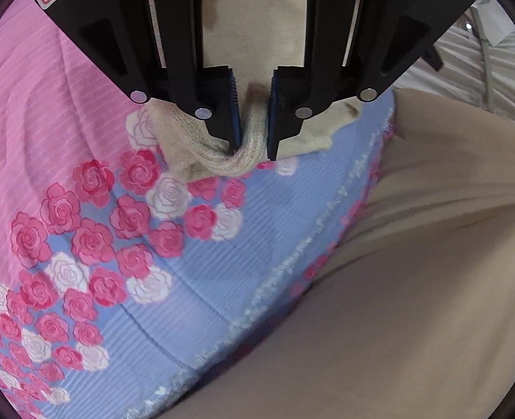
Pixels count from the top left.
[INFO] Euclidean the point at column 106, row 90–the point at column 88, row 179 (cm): 6
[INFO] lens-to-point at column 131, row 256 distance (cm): 14
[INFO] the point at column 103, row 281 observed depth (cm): 12
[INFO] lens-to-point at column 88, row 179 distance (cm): 11
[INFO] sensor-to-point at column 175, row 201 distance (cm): 16
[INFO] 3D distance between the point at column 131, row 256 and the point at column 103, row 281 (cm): 3
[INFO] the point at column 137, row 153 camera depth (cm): 13
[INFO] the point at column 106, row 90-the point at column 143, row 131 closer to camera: point at column 106, row 90
